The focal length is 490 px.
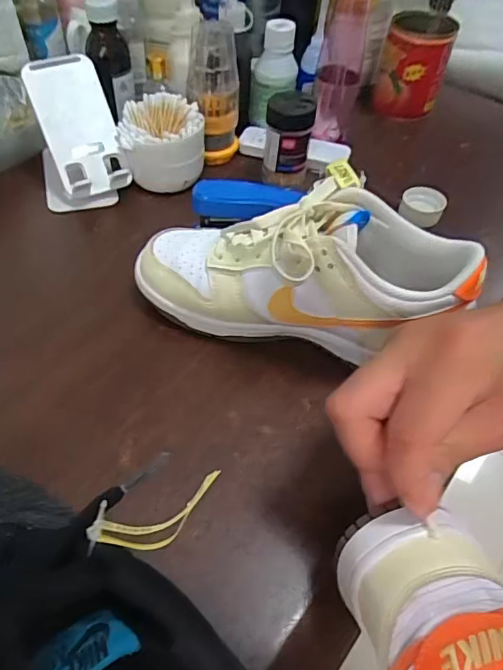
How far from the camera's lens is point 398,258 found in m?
0.360

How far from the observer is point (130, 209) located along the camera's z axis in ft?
1.681

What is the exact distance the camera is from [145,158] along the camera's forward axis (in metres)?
0.498

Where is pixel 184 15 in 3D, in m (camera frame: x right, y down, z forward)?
(-0.068, -0.295, 0.530)

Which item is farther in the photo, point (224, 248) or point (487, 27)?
point (487, 27)

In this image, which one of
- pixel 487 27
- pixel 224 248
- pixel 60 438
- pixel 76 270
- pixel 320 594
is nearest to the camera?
pixel 320 594

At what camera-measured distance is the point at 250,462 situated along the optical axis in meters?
0.321

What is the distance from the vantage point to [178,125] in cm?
51.7

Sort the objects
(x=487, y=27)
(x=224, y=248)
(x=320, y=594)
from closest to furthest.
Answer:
(x=320, y=594) → (x=224, y=248) → (x=487, y=27)

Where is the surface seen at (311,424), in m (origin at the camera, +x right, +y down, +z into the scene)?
(0.041, 0.065, 0.345)

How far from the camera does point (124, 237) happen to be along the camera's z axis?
1.544 feet

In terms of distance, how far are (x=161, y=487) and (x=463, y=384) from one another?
0.187m

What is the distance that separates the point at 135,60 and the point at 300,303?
1.254 ft

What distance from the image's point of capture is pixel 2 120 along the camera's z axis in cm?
52.0

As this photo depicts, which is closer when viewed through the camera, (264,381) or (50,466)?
(50,466)

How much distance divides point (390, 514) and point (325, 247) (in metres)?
0.158

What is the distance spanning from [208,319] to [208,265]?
0.041 metres

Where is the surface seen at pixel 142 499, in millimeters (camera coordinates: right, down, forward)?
(-69, 105, 294)

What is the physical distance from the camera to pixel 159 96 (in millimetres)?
518

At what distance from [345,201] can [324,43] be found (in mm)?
321

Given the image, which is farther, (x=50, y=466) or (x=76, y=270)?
(x=76, y=270)

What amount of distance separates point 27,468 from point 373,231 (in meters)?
0.276

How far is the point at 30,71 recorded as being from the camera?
1.613 feet
